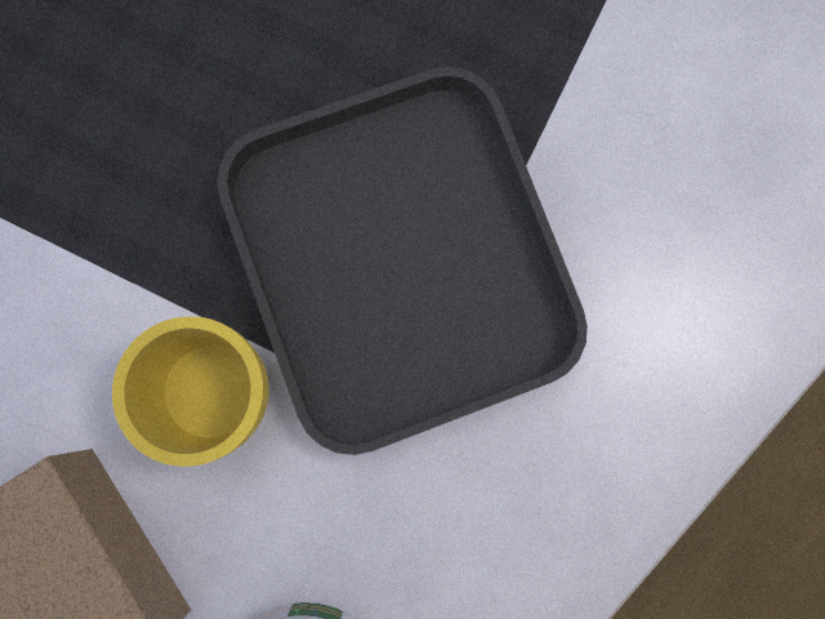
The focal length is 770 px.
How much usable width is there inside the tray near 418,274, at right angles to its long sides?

12 cm

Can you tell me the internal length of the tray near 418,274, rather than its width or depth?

14 cm

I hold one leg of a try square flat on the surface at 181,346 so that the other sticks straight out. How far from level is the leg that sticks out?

9°

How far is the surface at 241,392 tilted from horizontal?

0°

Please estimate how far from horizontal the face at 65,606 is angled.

0°

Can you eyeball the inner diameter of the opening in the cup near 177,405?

5 cm

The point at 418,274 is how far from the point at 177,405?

12 cm

